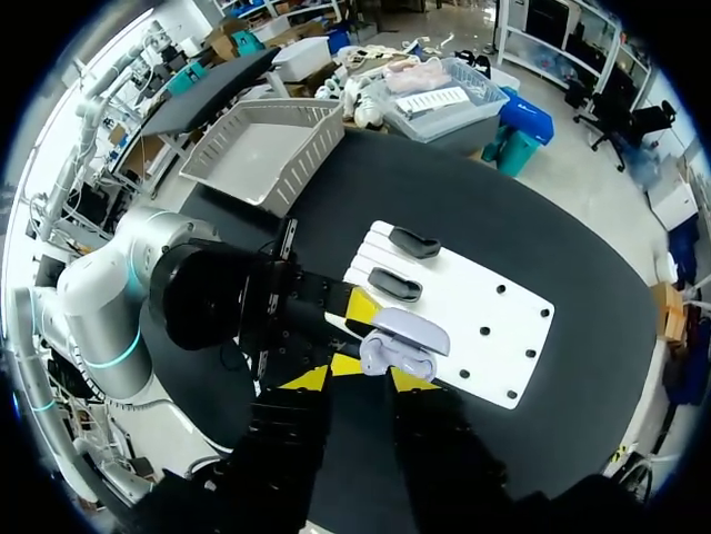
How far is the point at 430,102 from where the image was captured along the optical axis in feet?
1.705

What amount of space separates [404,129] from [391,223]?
1.102 feet

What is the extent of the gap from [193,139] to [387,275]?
235.5cm

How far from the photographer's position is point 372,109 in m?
0.633

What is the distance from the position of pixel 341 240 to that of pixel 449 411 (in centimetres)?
29.7

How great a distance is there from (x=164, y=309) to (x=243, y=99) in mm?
2323

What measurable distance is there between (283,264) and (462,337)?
9.13 inches

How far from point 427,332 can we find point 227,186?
51.9 cm

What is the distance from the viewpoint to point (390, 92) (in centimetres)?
59.3

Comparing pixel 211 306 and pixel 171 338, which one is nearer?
pixel 171 338

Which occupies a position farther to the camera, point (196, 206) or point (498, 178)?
point (196, 206)

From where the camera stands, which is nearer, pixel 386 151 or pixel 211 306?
pixel 211 306

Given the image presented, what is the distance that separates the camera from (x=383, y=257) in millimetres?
317

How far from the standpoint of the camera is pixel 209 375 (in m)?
0.337

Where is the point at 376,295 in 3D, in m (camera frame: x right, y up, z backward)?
(0.021, -0.021, -0.306)

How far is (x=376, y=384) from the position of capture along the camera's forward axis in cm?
28.7

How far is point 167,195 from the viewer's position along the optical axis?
5.624 ft

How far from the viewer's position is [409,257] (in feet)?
1.015

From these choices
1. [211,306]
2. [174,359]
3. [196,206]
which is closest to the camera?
[211,306]

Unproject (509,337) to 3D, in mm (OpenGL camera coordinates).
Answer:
(197, -77, -257)

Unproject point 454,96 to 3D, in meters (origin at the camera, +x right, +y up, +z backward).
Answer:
(0.285, 0.552, -0.503)

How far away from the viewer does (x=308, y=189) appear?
381mm

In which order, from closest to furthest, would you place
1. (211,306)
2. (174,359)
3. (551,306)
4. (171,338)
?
(171,338) < (211,306) < (551,306) < (174,359)
